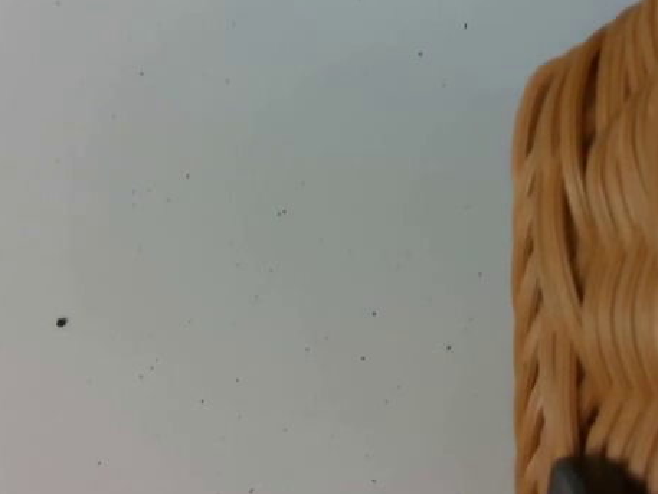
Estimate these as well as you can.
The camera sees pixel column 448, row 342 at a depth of 9.1 inches.
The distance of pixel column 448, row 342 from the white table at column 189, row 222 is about 2.9 inches.
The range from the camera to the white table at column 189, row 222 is 8.9 inches.
